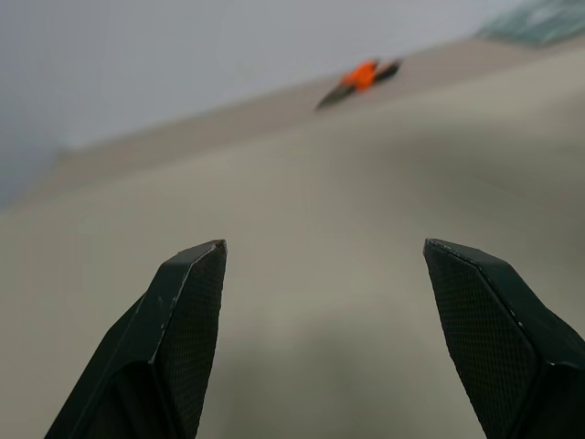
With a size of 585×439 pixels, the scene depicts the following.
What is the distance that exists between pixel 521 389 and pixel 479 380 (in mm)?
13

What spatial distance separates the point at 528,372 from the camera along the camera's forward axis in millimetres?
60

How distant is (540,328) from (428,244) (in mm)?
43

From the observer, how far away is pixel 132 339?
0.061 m

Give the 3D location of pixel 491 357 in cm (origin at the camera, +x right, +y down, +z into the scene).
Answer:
(3.9, 2.7, 7.0)

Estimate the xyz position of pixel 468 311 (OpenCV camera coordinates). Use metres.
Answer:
(0.038, 0.020, 0.078)

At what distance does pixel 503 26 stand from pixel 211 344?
2.163ft

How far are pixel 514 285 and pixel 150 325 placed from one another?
0.069 meters

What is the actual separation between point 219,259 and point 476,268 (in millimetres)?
62

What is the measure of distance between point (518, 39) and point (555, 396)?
59.4 centimetres

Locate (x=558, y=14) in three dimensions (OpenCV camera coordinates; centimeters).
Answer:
(37.7, -29.5, 50.7)

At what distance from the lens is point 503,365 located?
0.066 m

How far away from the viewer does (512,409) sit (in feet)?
0.211

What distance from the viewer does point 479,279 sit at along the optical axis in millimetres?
73

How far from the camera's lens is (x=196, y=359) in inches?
2.87

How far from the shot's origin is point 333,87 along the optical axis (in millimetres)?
531

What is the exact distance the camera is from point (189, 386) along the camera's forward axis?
0.069m

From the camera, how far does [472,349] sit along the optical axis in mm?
77
